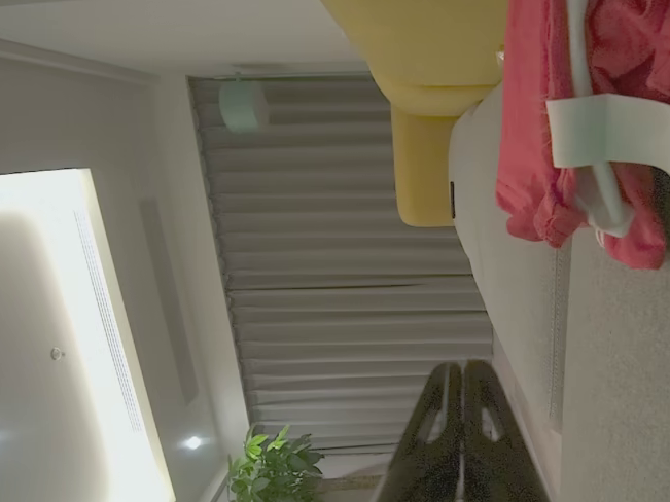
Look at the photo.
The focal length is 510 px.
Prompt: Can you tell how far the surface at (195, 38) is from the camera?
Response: 2.65m

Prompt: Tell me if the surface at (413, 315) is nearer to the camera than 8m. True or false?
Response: true

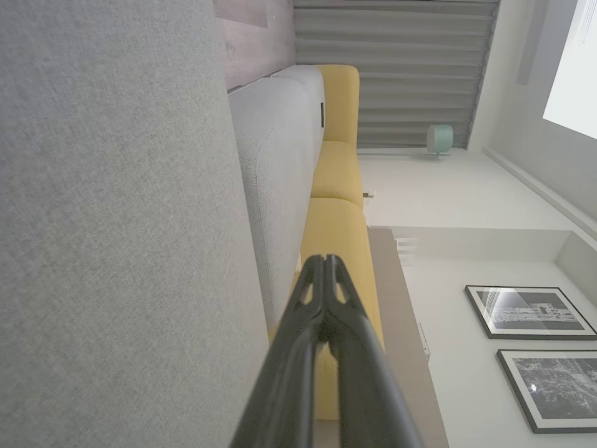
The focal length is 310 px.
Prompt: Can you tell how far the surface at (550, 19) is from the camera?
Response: 2.61m

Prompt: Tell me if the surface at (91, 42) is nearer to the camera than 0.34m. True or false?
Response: true

